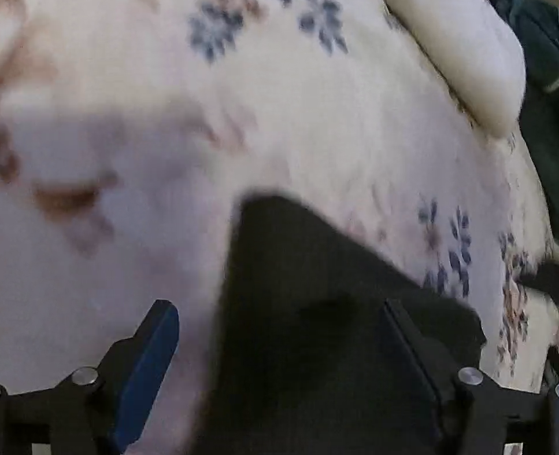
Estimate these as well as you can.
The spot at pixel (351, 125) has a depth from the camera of 208 mm.
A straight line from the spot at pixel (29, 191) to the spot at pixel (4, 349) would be 54 mm long.
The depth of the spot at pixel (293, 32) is 185 mm.
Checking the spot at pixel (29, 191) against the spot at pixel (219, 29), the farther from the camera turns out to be the spot at pixel (219, 29).
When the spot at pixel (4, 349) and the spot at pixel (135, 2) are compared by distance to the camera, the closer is the spot at pixel (4, 349).
